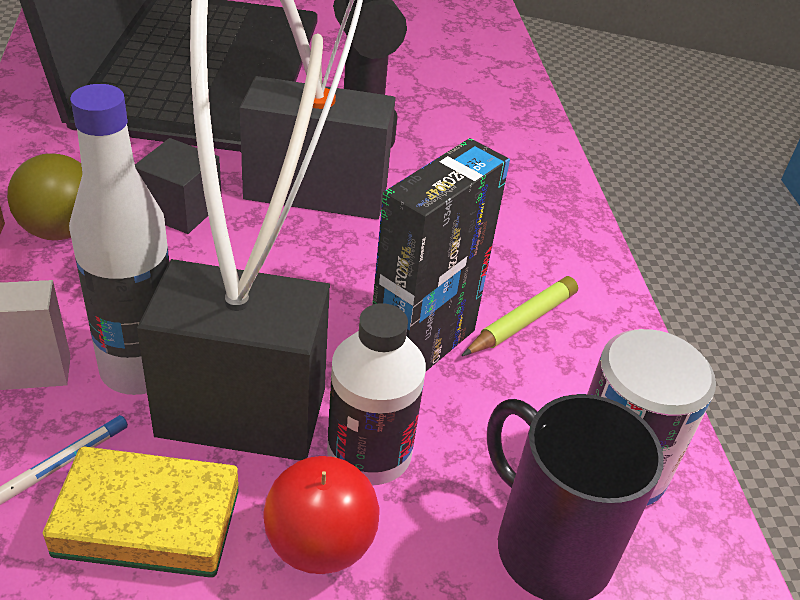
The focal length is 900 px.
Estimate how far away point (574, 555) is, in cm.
53.1
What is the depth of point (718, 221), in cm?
232.7
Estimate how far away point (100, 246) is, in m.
0.566
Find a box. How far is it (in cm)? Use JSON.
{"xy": [440, 245], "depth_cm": 60.8}
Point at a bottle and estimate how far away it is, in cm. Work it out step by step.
Location: (114, 236)
Opposite edges: (73, 248), (165, 229)
Span in the image = √((165 − 73)² + (248 − 229)²) = 94 px
Physical span ≈ 5.8 cm
Depth = focal length × physical span ÷ span in the image = 900 × 5.8 ÷ 94 = 55.5 cm
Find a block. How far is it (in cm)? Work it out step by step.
Location: (176, 183)
Opposite edges: (159, 145), (200, 222)
Span in the image = √((200 − 159)² + (222 − 145)²) = 87 px
Physical span ≈ 7.6 cm
Depth = focal length × physical span ÷ span in the image = 900 × 7.6 ÷ 87 = 78.6 cm
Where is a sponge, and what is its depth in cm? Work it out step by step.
Location: (143, 512)
Opposite edges: (56, 500), (229, 522)
Span in the image = √((229 − 56)² + (522 − 500)²) = 174 px
Physical span ≈ 10.8 cm
Depth = focal length × physical span ÷ span in the image = 900 × 10.8 ÷ 174 = 55.9 cm
